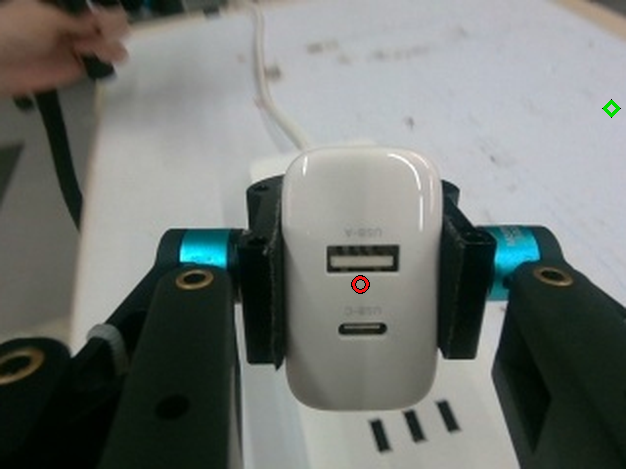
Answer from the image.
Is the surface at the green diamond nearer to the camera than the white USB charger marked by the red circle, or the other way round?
white USB charger marked by the red circle

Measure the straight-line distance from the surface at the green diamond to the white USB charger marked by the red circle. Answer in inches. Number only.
14

